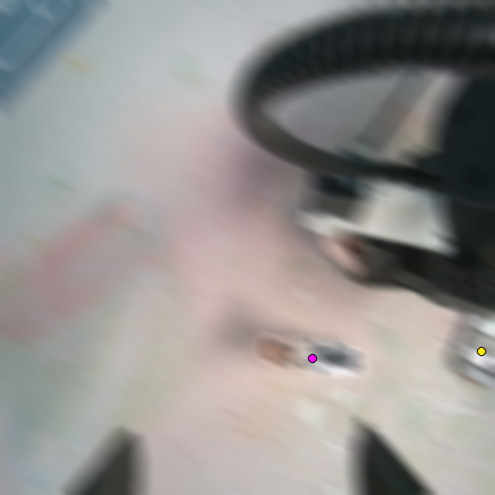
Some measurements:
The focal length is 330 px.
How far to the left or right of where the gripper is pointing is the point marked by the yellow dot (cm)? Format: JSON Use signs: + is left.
{"left_cm": -22.2}
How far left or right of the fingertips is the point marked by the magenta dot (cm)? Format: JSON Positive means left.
{"left_cm": -6.2}
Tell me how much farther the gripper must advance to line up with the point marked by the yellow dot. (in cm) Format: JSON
{"result_cm": 17.4}
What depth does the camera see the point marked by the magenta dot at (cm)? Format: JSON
{"result_cm": 29.8}
